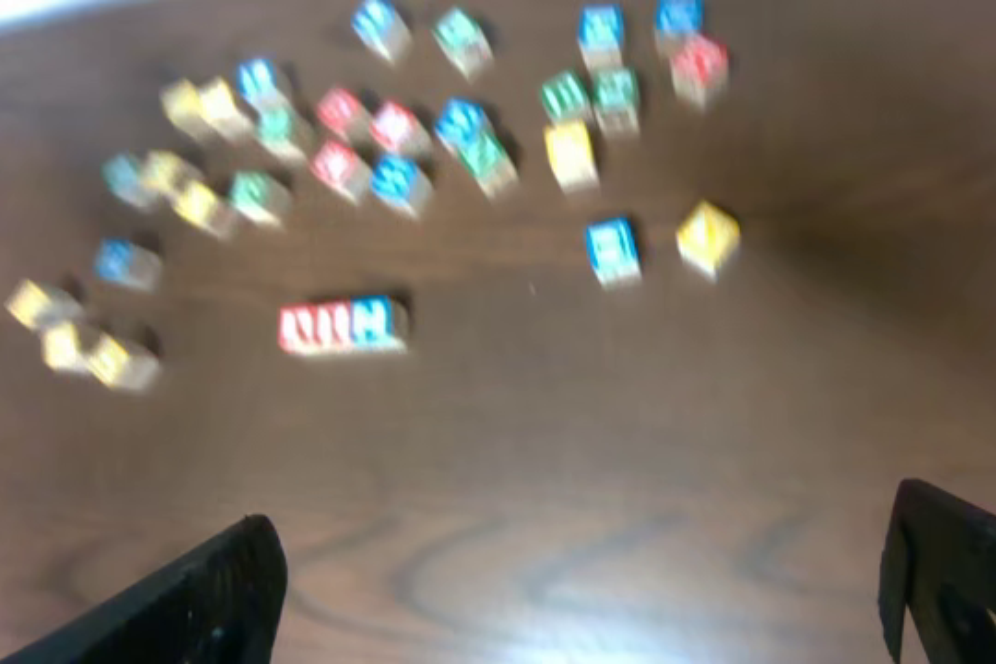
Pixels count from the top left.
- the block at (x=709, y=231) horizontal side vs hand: Right
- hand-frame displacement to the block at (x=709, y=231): Right 3.6 inches, then down 1.3 inches, then forward 12.2 inches
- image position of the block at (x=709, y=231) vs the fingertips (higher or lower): Higher
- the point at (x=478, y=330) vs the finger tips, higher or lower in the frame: Higher
